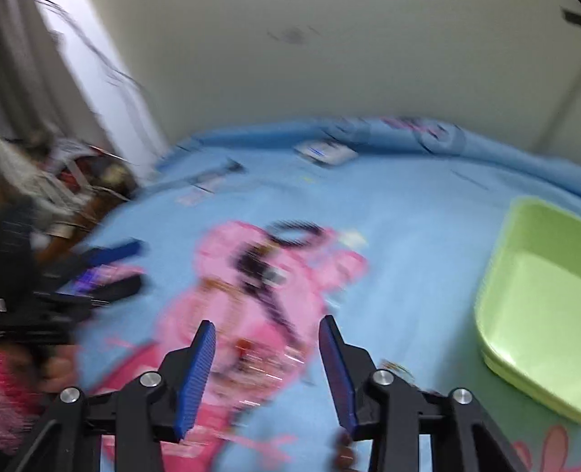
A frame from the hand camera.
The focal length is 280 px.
The range from the camera to pixel <329, 431> is 15.5 cm.
Along the camera's viewing axis, pixel <271, 261> is 30.1 cm out.
From the lens, pixel <195, 167> is about 60.0 cm away.
The distance from the camera to pixel <144, 133> is 72.0 cm.
From the lens, pixel <246, 270> is about 30.3 cm away.
